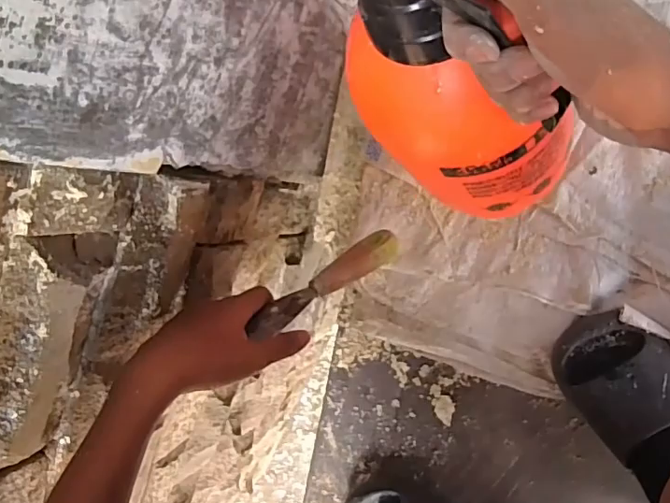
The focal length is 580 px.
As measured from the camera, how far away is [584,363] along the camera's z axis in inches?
20.10

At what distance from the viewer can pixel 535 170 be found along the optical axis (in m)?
0.378

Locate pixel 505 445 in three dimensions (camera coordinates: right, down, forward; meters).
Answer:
(0.180, 0.211, 0.574)

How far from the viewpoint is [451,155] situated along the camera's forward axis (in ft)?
1.124

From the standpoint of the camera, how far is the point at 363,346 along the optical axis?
60.6 cm

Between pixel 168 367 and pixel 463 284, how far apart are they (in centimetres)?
31.7

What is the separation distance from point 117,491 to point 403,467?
35.3cm

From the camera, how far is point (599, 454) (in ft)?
1.804

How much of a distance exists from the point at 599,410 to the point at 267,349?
0.319m

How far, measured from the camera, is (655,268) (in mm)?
498

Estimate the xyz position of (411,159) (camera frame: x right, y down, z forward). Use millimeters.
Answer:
(49, -59, 363)

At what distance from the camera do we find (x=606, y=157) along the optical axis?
1.647ft

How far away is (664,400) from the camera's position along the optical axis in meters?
0.473

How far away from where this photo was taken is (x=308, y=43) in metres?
0.470

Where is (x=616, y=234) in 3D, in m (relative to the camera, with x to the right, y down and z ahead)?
(0.276, -0.011, 0.519)
